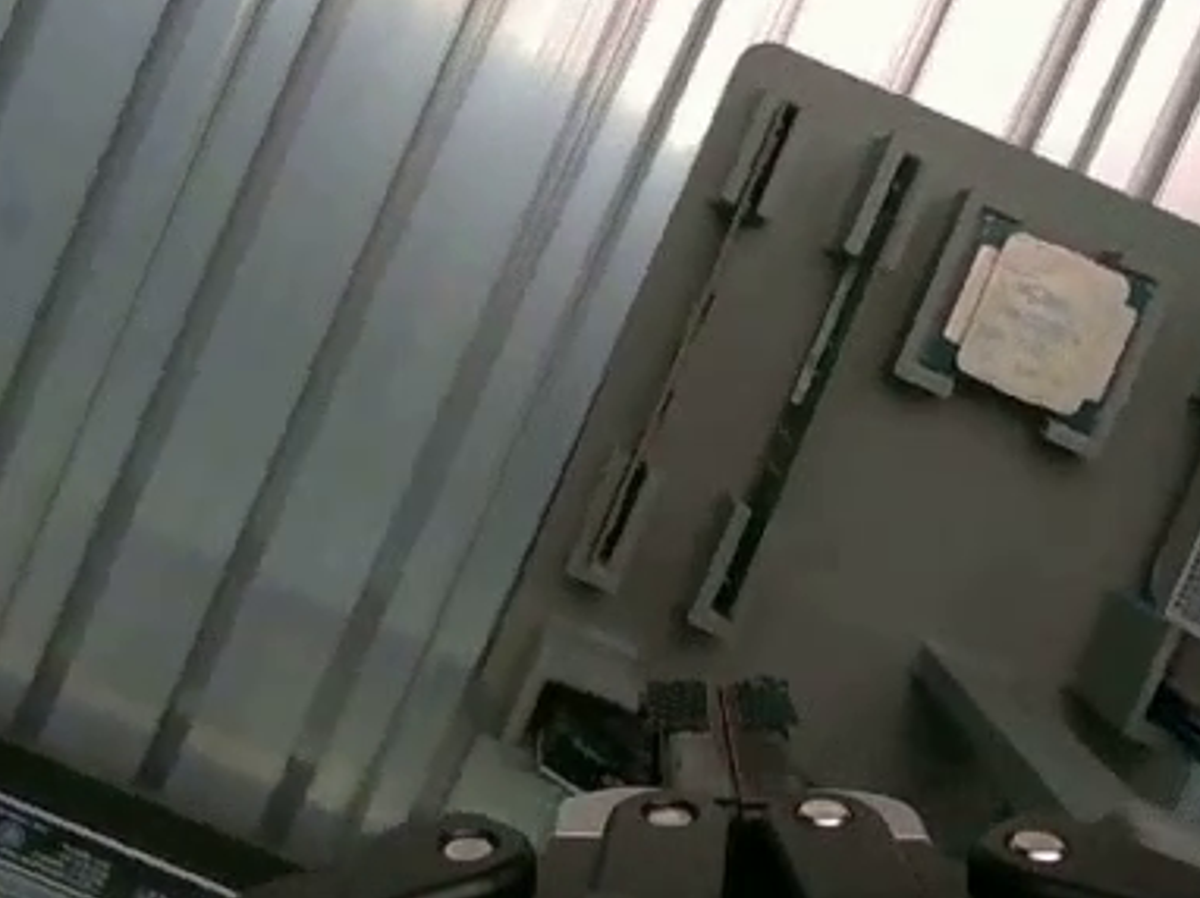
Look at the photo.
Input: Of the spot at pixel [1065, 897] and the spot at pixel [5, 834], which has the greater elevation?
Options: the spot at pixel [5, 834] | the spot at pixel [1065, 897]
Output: the spot at pixel [1065, 897]
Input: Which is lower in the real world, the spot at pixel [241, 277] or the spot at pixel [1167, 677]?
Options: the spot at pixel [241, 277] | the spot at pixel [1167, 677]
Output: the spot at pixel [241, 277]
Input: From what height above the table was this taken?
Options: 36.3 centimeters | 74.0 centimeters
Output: 36.3 centimeters
